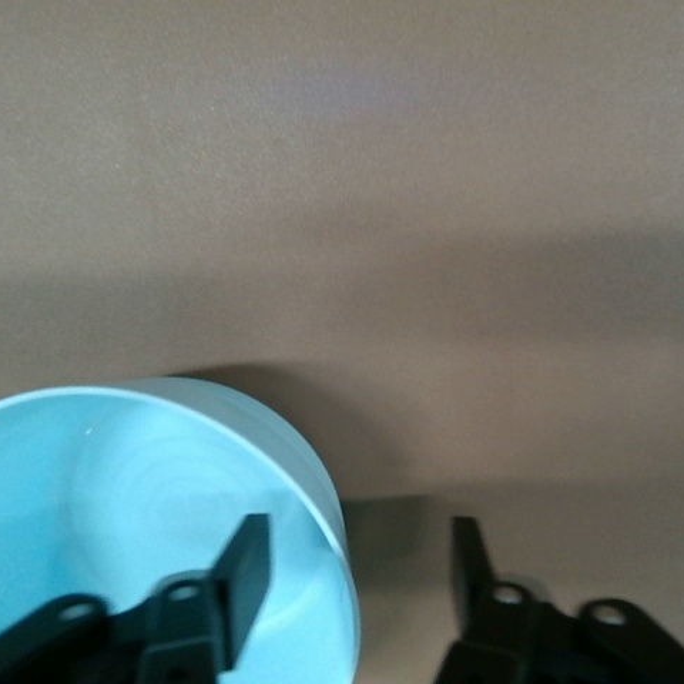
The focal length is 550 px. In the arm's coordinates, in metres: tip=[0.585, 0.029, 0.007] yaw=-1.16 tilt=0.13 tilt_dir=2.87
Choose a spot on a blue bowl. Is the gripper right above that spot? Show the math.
Blue bowl: at (111, 512)
Where the gripper would land: (366, 531)
Error right in the picture ≈ -0.081 m
Error up in the picture ≈ 0.005 m
Picture right, in the arm's axes = (cos(yaw), sin(yaw)) = (cos(-1.16), sin(-1.16)) = (0.399, -0.917)
Picture up, in the arm's axes = (-sin(yaw), cos(yaw)) = (0.917, 0.399)
Move = error right × picture right + error up × picture up = -0.081 × (0.399, -0.917) + 0.005 × (0.917, 0.399) = (-0.028, 0.076) m
Goal = tip + move = (0.585, 0.029) + (-0.028, 0.076) = (0.557, 0.105) m
Distance to move = √((-0.028)² + 0.076²) = 0.081 m
Lined up (within 0.02 m)? 0.081 ≥ 0.02, so no
